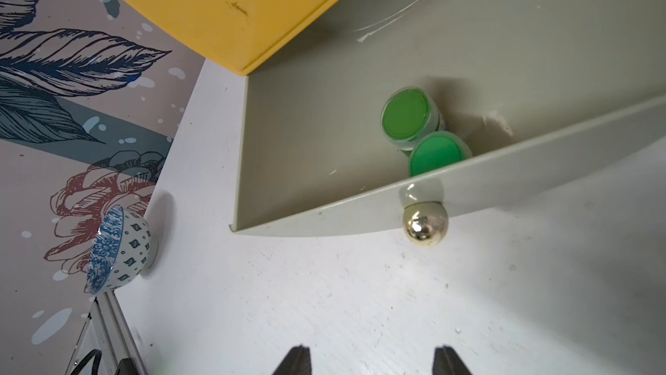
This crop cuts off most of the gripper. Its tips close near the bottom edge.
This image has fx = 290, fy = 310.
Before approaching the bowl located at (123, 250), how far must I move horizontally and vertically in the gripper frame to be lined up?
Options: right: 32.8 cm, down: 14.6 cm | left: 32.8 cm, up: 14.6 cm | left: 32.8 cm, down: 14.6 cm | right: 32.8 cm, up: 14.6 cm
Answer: left: 32.8 cm, down: 14.6 cm
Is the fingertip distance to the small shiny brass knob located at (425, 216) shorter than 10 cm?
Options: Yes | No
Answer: Yes
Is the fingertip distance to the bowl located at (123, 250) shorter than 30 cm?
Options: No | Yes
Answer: No
